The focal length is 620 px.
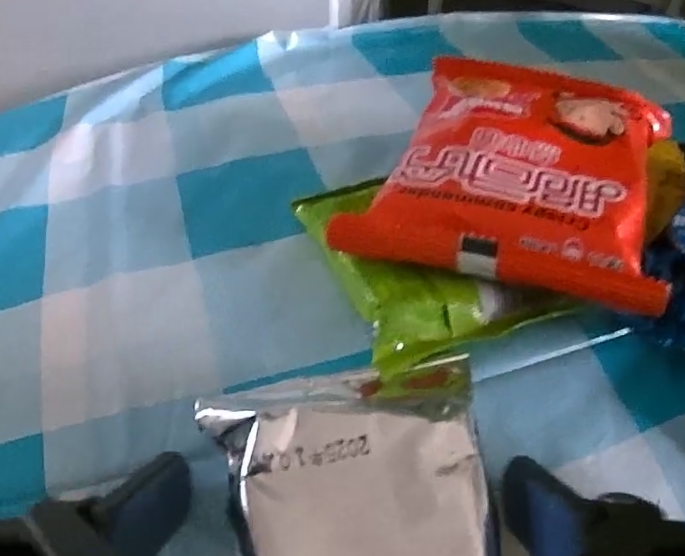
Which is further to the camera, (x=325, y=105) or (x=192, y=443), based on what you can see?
(x=325, y=105)

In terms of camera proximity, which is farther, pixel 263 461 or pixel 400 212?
pixel 400 212

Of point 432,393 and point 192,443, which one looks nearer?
point 432,393

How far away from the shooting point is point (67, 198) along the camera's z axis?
239 mm

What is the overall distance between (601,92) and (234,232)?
0.143 m

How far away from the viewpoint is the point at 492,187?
0.174m

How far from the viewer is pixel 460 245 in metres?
0.168

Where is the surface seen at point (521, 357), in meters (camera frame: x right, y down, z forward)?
(0.054, 0.023, 0.181)

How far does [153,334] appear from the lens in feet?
0.619

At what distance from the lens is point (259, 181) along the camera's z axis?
0.245 m

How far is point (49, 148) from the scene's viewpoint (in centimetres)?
26.6

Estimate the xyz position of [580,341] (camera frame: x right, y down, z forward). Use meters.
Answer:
(0.075, 0.019, 0.185)

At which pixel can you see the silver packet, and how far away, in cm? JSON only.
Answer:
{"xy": [359, 510], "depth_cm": 12.0}

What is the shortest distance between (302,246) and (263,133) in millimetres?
79

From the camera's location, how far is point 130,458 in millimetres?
160

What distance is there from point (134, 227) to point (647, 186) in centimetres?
18.1

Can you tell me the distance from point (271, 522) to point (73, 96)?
0.894ft

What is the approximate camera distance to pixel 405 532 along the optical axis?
0.381ft

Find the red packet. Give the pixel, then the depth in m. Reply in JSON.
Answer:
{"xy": [513, 183], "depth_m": 0.175}
